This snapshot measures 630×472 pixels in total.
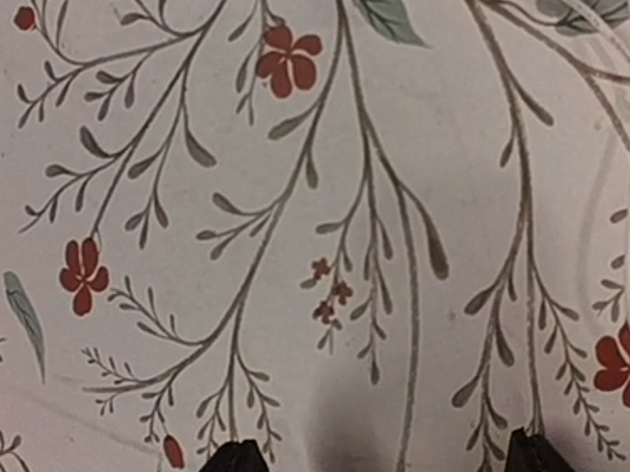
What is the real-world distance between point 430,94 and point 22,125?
113mm

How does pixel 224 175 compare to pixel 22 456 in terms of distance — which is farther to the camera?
pixel 22 456

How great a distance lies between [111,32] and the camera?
132 mm

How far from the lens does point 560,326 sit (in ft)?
0.308

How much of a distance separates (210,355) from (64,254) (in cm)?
4.9

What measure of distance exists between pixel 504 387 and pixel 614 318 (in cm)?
2.3

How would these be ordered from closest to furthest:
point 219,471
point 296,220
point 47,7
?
point 219,471 → point 296,220 → point 47,7

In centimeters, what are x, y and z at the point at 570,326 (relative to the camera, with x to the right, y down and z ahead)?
(4.4, 1.7, 9.3)

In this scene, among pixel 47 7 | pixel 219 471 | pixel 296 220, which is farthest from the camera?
pixel 47 7

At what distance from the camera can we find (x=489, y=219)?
3.87 inches

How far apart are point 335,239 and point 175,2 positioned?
68 millimetres

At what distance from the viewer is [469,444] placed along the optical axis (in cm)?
10.1

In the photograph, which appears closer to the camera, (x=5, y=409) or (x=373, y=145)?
(x=373, y=145)

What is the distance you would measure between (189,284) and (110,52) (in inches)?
2.40

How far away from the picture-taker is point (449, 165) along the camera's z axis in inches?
3.97

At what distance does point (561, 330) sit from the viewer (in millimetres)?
94

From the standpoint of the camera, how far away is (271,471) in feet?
0.384

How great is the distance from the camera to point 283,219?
0.114m

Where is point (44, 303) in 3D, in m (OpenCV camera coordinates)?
(-0.073, 0.019, 0.142)

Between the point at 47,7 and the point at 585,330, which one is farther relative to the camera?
the point at 47,7

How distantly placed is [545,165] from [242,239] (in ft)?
0.201

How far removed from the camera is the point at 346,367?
0.110m

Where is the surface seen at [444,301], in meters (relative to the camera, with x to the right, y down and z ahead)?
(0.023, 0.012, 0.102)
